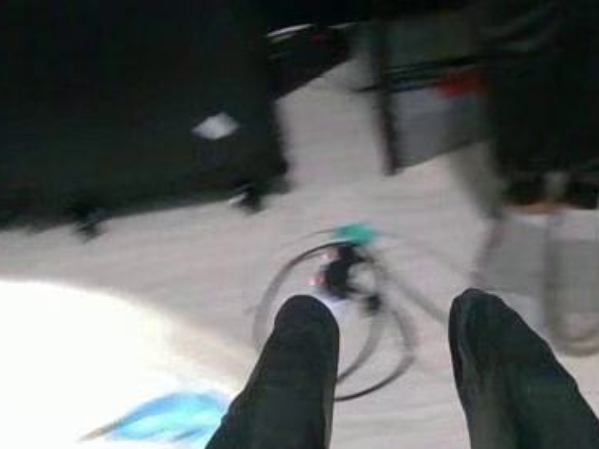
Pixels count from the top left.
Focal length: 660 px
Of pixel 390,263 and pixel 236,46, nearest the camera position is pixel 236,46.
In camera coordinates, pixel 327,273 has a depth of 42 inches.
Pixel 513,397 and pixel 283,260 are 41 inches apart.
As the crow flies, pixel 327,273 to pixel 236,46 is 15 inches.
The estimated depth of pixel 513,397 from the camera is 3 inches.
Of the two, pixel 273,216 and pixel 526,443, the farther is pixel 273,216.
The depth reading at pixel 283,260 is 44 inches.
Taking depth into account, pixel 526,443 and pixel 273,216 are 44 inches apart.
